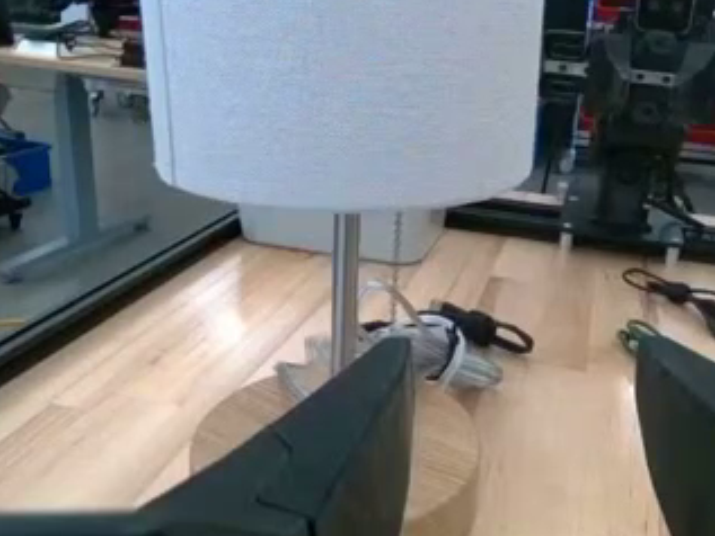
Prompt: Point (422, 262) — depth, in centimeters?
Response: Roughly 68.3 cm

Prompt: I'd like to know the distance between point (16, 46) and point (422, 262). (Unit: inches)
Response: Roughly 87.6 in

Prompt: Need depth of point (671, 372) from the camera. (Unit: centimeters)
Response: Roughly 8.8 cm

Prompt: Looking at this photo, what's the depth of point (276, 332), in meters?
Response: Roughly 0.545 m

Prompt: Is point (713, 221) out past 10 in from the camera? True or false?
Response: True

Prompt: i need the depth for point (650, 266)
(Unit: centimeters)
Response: Roughly 68.3 cm

